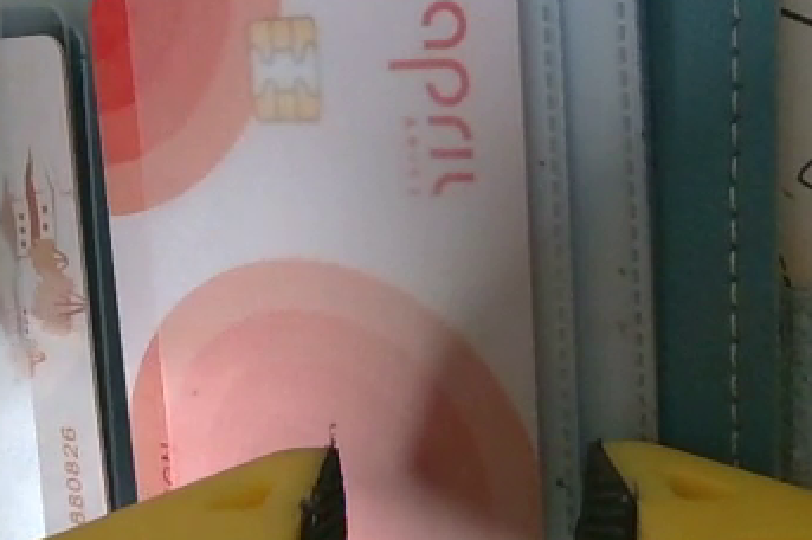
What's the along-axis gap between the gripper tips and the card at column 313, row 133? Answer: Approximately 21 mm.
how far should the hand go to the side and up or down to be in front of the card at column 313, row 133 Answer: 17 mm left and 30 mm up should do it.
